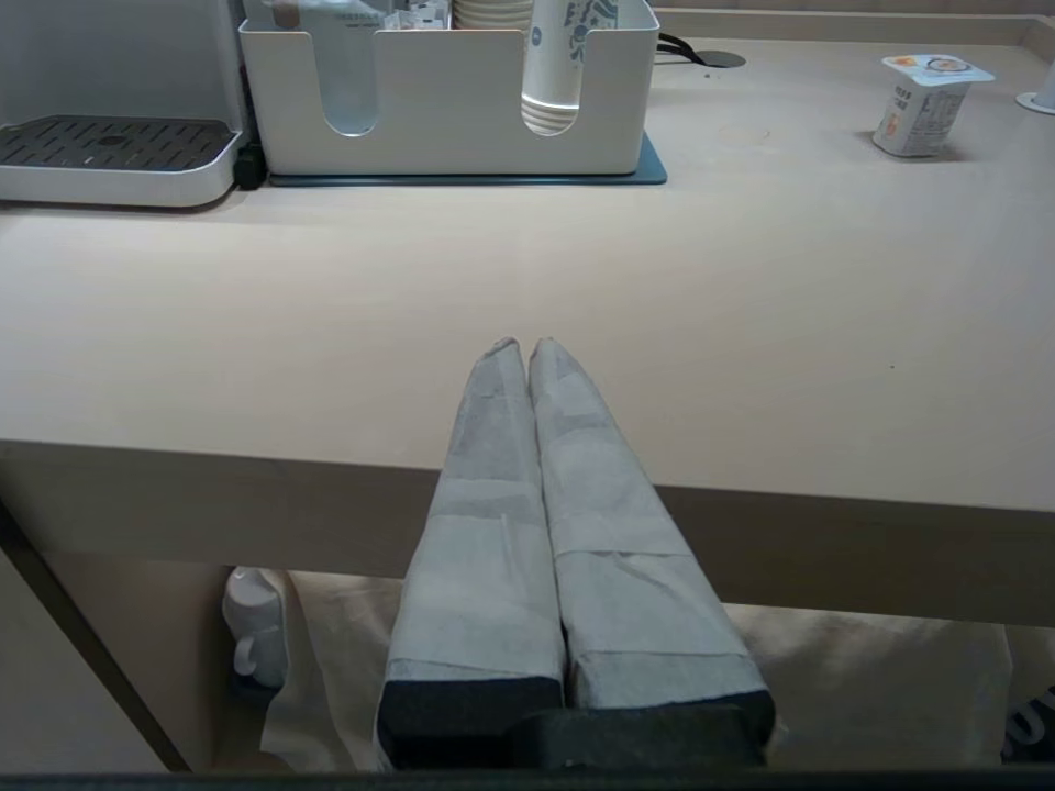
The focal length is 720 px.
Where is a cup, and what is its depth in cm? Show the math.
Pixel: (928, 106)
Endpoints: (926, 157), (940, 55)
Span in pixels = sqrt((940 - 926)^2 + (157 - 55)^2) = 103 px
True span: about 7.7 cm
Depth = focal length * true span / span in pixels = 720 * 7.7 / 103 = 53.8 cm
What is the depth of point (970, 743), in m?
0.61
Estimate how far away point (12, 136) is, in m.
0.54
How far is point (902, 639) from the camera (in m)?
0.60
